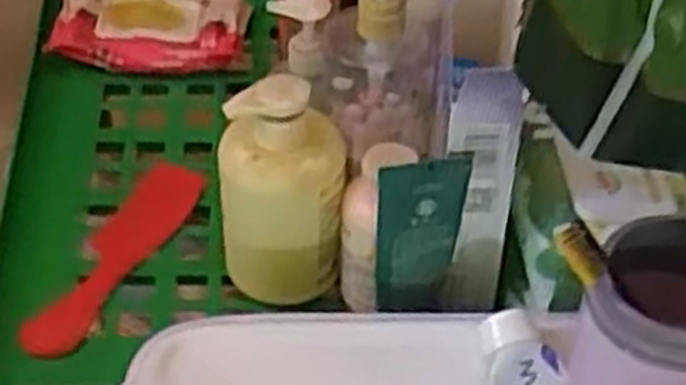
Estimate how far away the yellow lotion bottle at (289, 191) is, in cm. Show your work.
Endpoints: (281, 73), (281, 309)
Real span ≈ 16.6 cm
Span in the image = 309 - 73 = 236 px
Focal length ≈ 1070 px
Depth = focal length × real span / span in the image = 1070 × 16.6 / 236 = 75.3 cm
